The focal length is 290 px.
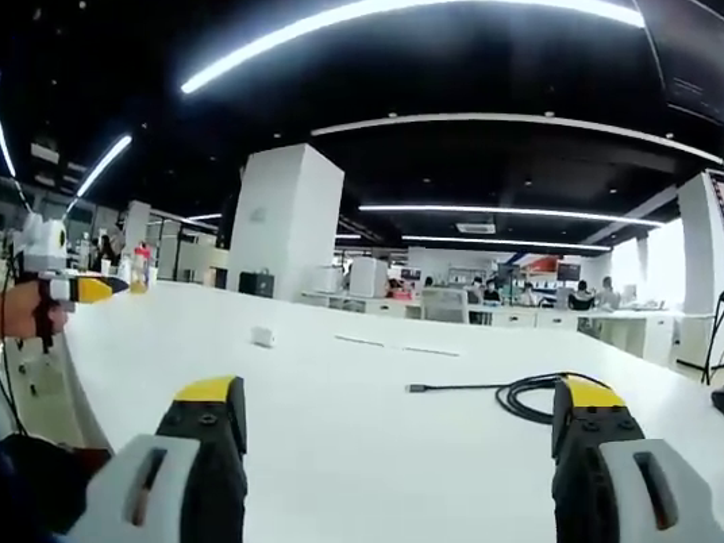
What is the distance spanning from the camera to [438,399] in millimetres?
321

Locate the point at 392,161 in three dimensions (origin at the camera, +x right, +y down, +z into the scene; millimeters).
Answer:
(416, -1596, 3898)

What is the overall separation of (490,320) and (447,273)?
9.949 ft

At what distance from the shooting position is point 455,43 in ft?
5.532

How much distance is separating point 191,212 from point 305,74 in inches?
188.99

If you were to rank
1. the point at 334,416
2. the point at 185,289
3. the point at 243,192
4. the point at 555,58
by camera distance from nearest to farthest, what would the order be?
the point at 334,416 < the point at 185,289 < the point at 555,58 < the point at 243,192

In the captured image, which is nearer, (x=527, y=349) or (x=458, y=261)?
(x=527, y=349)

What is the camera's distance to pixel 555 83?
174.2 cm

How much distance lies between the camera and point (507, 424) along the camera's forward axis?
9.28 inches

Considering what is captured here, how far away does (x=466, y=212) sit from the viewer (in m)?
4.968

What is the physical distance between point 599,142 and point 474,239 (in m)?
3.082

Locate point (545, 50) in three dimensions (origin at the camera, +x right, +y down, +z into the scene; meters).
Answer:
(1.439, -1.836, 1.436)

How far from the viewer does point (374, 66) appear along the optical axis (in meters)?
2.122

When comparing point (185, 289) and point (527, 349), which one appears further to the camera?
point (185, 289)

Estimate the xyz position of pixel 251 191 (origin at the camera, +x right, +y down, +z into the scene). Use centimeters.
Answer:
(-155.4, -108.8, 364.3)

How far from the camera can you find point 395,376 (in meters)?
0.411

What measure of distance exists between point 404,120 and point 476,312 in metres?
2.176

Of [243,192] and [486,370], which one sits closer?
[486,370]

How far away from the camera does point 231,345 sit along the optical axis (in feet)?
1.571

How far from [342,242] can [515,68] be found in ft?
14.494

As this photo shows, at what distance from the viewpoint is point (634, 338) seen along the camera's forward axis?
1845 millimetres

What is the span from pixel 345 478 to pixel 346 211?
5.469m

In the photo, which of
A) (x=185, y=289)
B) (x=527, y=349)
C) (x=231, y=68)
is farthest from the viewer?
(x=231, y=68)
